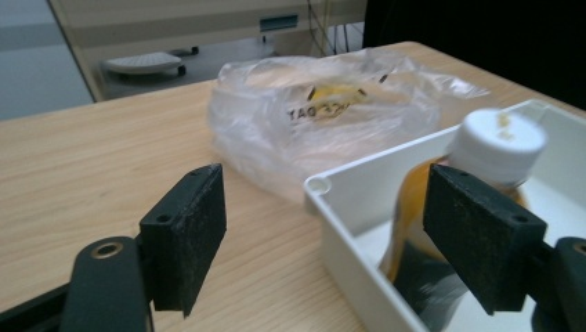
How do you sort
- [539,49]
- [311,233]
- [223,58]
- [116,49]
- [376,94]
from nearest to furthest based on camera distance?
1. [311,233]
2. [376,94]
3. [539,49]
4. [116,49]
5. [223,58]

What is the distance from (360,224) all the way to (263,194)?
105 millimetres

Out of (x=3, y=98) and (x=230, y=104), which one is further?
(x=3, y=98)

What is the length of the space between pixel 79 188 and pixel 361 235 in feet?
0.969

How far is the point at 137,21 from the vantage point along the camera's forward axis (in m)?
1.239

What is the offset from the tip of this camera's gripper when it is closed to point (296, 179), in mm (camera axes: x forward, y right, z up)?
(116, -7, -2)

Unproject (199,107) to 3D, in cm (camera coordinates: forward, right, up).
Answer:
(44.7, -14.0, 8.8)

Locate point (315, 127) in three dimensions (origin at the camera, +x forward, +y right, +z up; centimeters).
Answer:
(26.0, 1.9, 3.3)

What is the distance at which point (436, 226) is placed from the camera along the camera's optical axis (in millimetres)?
92

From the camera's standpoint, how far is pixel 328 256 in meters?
0.237

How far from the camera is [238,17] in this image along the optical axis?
4.660ft

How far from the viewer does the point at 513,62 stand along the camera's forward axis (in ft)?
3.983

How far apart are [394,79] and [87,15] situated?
4.168ft

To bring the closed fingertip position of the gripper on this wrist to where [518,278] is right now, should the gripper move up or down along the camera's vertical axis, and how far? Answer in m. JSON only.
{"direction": "down", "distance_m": 0.018}

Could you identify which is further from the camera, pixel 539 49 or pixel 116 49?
pixel 116 49

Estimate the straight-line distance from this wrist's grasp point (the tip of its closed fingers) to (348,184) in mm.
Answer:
134

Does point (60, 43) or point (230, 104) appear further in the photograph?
point (60, 43)

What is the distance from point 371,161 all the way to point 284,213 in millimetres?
105

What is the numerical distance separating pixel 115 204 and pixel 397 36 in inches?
61.00

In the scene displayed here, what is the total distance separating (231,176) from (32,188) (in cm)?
20.8

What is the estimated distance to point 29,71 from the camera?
113.1 centimetres

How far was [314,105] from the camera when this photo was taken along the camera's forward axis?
0.290 metres

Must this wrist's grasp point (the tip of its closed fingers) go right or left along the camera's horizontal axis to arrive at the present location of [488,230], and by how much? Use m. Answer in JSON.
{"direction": "right", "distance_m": 0.037}

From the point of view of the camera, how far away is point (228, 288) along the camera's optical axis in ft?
0.789

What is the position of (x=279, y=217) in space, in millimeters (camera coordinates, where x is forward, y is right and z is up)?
(295, -13, -51)

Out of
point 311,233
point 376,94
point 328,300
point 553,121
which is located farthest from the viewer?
point 376,94

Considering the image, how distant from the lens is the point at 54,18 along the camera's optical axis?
3.553ft
